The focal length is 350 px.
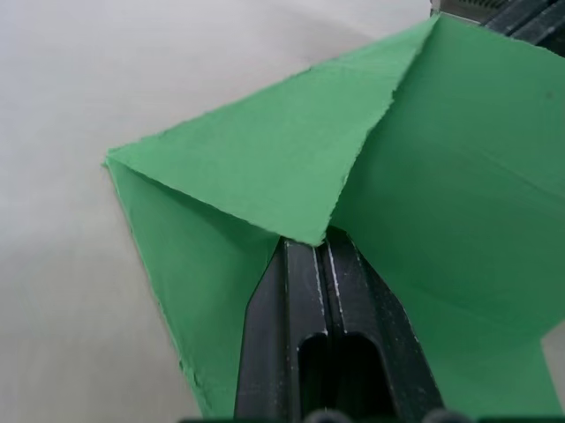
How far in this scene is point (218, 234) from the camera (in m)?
0.096

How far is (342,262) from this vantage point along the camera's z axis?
68 mm

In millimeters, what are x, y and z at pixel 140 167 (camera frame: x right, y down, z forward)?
(-42, -13, 103)

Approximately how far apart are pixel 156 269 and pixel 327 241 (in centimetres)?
4.7

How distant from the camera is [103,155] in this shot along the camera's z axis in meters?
0.108

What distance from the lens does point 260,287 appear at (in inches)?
2.63

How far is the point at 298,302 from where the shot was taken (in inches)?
2.38

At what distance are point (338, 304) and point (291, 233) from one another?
21 mm

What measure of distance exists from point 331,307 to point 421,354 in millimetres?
17

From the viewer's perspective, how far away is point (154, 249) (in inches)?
3.69

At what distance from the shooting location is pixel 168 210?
9.9cm

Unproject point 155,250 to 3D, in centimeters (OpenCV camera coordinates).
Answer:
(-3.4, 1.1, 9.4)

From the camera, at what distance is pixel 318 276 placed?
0.066 m

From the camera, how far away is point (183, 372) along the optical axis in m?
0.081

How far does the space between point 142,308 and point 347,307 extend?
55 mm

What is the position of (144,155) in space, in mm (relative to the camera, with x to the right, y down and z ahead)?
(-43, -17, 107)
